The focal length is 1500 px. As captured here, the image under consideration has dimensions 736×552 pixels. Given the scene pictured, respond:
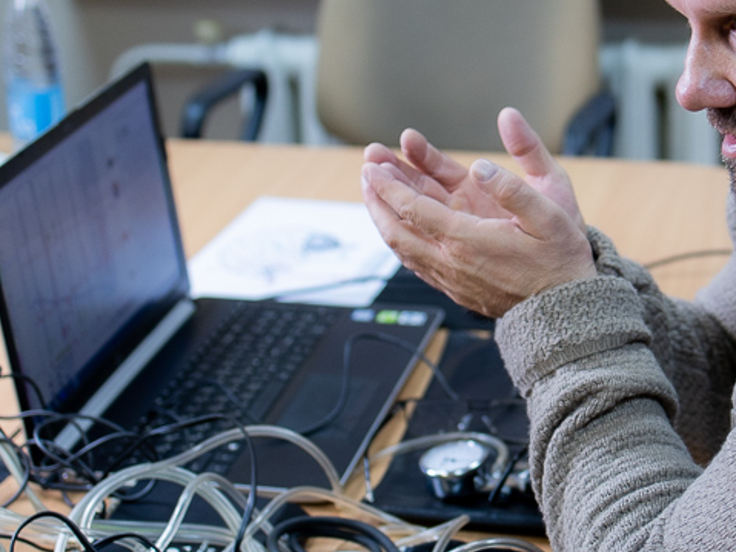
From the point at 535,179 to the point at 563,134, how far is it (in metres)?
1.12

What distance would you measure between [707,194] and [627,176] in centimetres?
13

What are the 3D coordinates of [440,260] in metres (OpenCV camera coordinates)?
(0.05, -0.01, 1.11)

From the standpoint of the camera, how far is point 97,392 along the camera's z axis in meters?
1.38

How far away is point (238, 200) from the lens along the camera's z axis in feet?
6.25

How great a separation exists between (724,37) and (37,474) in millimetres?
646

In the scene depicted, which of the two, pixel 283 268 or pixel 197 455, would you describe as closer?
pixel 197 455

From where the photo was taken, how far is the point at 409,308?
1542mm

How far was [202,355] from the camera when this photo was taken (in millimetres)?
1460

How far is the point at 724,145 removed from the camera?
1081mm

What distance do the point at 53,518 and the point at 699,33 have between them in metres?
0.61

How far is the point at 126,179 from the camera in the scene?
4.80 ft

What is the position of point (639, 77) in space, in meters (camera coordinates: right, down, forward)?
(0.49, -0.36, 2.68)

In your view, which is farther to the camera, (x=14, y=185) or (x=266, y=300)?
(x=266, y=300)

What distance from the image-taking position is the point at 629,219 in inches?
69.8

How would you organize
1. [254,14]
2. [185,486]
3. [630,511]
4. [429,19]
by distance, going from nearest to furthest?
[630,511] → [185,486] → [429,19] → [254,14]

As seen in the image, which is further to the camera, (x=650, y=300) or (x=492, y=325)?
(x=492, y=325)

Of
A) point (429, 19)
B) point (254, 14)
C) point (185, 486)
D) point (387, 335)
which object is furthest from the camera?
point (254, 14)

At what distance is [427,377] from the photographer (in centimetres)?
141

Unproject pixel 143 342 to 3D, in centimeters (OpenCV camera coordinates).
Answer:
(-22, 6, 148)

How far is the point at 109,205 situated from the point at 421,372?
332 mm

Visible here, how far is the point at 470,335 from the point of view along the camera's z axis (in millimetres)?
1485

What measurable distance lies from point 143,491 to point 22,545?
0.34 ft
